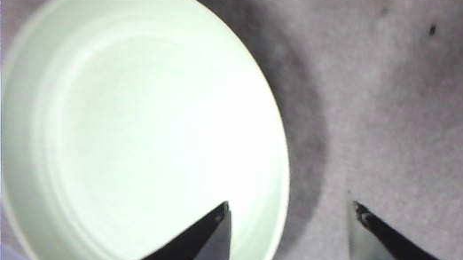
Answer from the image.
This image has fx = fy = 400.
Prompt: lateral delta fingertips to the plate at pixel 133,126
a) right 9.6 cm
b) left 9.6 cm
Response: b)

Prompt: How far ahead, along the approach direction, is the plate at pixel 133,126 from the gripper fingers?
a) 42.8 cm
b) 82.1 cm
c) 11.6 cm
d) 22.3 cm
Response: c)

